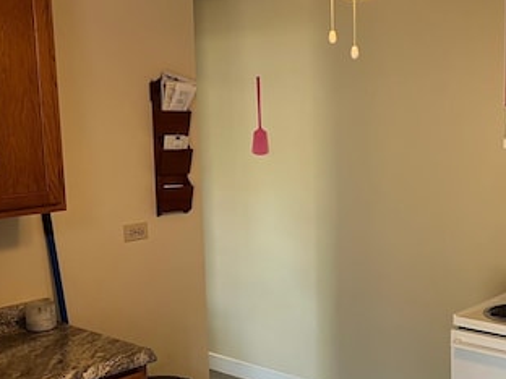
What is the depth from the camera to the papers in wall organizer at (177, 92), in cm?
329.5
